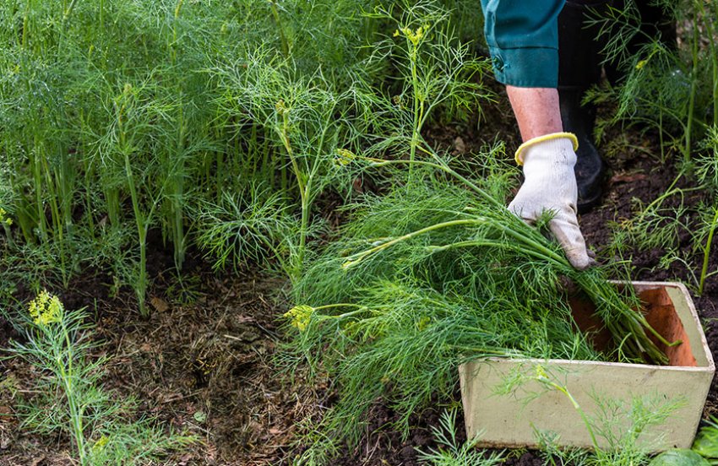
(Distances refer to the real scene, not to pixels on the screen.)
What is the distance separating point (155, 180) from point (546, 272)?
159 cm

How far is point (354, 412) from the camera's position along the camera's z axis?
2420 mm

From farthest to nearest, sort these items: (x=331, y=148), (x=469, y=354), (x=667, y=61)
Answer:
(x=667, y=61), (x=331, y=148), (x=469, y=354)

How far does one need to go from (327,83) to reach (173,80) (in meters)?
0.50

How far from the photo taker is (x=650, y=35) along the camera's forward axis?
3727mm

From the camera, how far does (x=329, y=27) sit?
3033mm

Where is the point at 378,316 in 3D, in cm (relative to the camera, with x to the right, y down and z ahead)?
(5, 21, 226)

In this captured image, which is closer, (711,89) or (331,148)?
(331,148)

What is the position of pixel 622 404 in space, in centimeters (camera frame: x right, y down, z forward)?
(65, 43, 217)

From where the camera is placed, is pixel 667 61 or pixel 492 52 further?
pixel 667 61

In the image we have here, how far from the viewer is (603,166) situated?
3.63 meters

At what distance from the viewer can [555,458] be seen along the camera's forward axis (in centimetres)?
230

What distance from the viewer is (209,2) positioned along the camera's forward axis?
2799 mm

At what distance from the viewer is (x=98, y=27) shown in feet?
9.23

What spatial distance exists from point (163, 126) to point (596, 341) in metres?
1.51

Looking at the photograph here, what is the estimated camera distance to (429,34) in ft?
12.4

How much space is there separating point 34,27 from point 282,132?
0.89 m

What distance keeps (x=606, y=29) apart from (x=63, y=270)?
224 cm

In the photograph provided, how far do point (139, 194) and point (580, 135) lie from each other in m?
1.78

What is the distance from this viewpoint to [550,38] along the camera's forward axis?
2510mm

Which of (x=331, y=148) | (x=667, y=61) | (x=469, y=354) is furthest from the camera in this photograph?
(x=667, y=61)

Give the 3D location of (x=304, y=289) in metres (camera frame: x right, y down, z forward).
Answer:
(-0.15, 0.16, 2.48)

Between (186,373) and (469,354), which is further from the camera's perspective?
(186,373)
